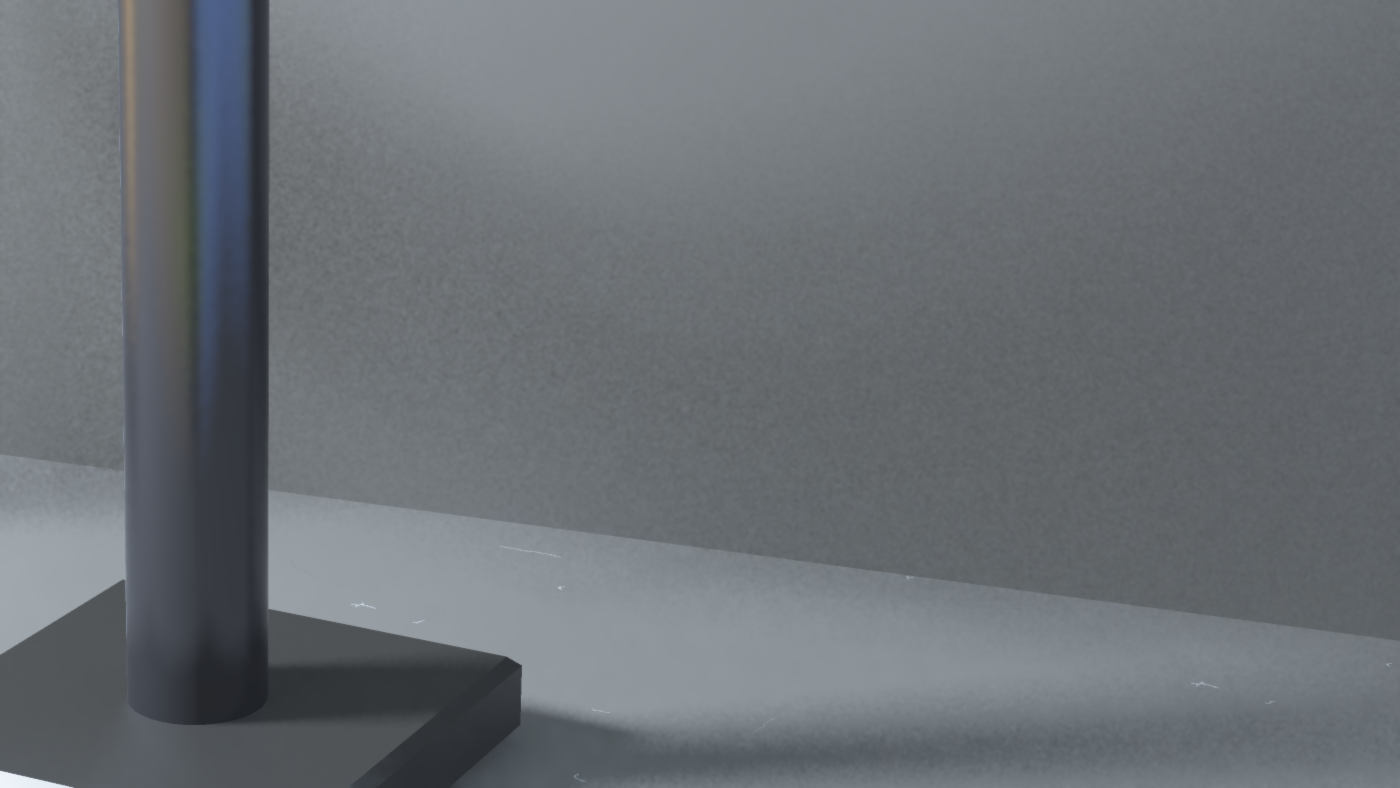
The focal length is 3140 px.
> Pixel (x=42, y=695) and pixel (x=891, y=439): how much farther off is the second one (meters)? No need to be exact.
0.10 metres more distance.
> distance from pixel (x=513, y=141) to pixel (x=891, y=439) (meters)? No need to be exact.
Best guess: 0.09 metres.
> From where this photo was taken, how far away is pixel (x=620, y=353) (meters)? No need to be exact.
0.62 metres.
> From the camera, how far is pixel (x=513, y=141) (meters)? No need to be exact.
0.61 metres or so.
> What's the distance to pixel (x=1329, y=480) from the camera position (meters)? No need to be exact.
Looks like 0.59 metres.
